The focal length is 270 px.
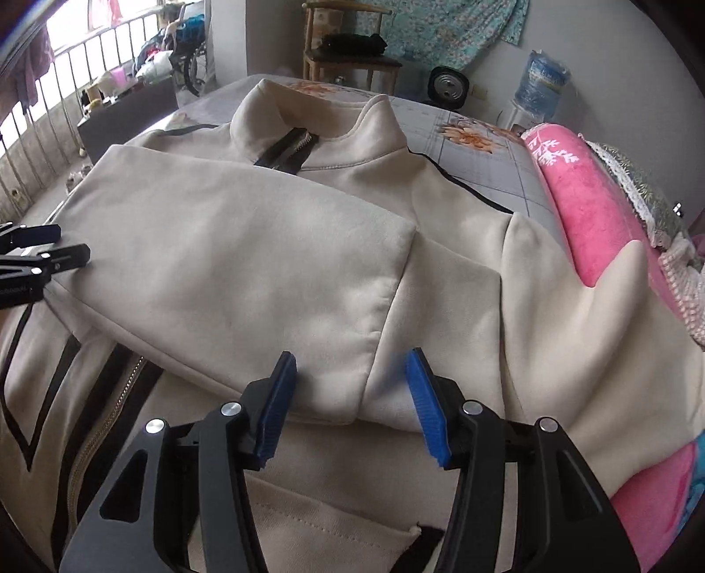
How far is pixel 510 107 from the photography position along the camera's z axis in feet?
3.678

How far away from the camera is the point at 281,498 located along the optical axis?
0.095m

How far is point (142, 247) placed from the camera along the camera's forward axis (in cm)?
14.9

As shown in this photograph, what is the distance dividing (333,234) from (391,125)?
0.443 feet

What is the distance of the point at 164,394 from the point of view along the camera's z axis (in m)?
0.111

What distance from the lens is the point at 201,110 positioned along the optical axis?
30.5 cm

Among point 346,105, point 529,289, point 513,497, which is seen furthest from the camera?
point 346,105

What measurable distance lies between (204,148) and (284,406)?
272 millimetres

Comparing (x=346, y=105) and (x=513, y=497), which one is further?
(x=346, y=105)

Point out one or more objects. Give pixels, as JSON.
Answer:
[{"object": "pink blanket", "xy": [590, 212]}]

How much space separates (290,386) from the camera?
0.102 m

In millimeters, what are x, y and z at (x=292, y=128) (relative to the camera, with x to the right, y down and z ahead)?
(-56, -160, 228)

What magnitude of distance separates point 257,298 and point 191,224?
8.0 cm

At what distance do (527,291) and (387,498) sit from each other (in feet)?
0.460

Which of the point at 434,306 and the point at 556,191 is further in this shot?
the point at 556,191

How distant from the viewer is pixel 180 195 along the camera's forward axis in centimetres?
17.5

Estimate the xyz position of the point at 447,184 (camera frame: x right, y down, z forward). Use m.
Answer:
(0.088, -0.097, 0.220)

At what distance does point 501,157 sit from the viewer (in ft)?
0.939
